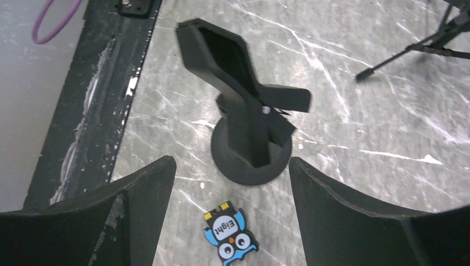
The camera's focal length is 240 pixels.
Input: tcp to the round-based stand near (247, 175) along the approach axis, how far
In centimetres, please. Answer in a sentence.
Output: The along-axis distance from the fingertips to the round-based stand near (247, 175) works out to 7.7 cm.
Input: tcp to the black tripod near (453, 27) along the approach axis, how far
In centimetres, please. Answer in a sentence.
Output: The along-axis distance from the fingertips to the black tripod near (453, 27) works out to 17.2 cm.
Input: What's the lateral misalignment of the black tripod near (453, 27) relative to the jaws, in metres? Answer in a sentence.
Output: In the left-right direction, the black tripod near (453, 27) is displaced from the claw by 0.237 m right.
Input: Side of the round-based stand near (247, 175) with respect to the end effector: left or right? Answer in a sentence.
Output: For alignment with the round-based stand near (247, 175), the direction of travel is right.
